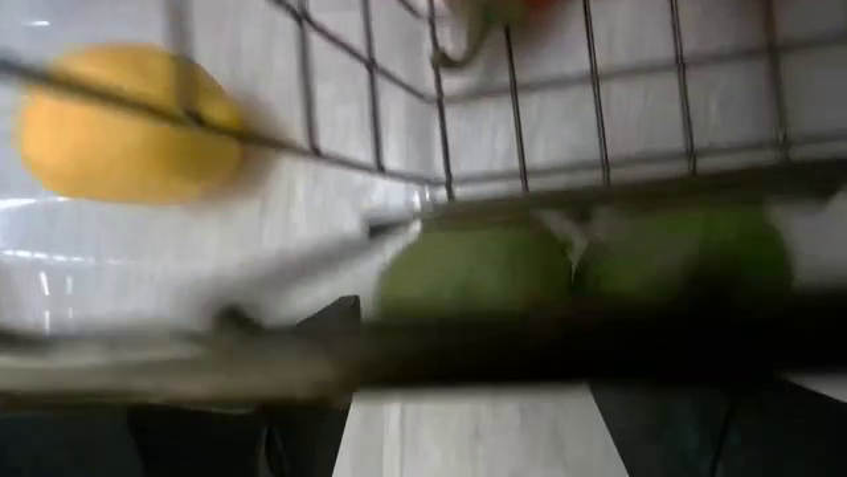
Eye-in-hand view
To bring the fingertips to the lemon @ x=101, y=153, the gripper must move 0.10 m to the left, 0.04 m up and 0.02 m forward.
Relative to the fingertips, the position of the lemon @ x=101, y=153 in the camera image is higher.
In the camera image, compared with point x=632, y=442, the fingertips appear higher.
